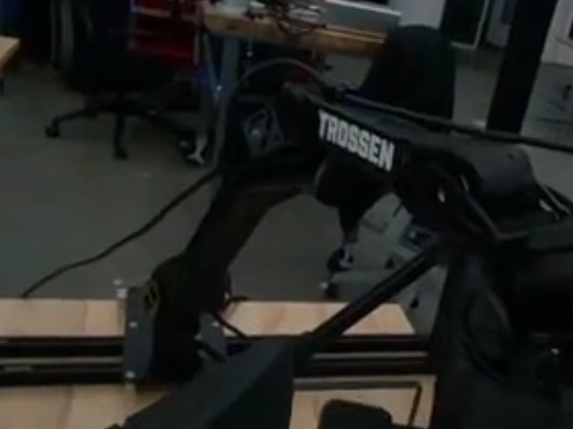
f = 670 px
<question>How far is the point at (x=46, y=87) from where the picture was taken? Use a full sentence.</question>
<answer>Relative to the camera, the point at (x=46, y=87) sits at a depth of 472.1 cm.</answer>
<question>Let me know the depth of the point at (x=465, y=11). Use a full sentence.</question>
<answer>Along the camera's viewing axis, the point at (x=465, y=11) is 531.3 cm out.</answer>
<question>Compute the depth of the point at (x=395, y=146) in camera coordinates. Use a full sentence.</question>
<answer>The z-distance from the camera to the point at (x=395, y=146) is 43.5 cm.</answer>
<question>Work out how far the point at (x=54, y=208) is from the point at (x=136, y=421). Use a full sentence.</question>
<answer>The real-world distance between the point at (x=54, y=208) and the point at (x=136, y=421) is approximately 326.1 cm.</answer>
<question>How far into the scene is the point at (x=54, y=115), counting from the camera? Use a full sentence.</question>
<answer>The estimated depth of the point at (x=54, y=115) from the camera is 422.8 cm.</answer>
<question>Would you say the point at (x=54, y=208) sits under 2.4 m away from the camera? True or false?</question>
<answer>False</answer>
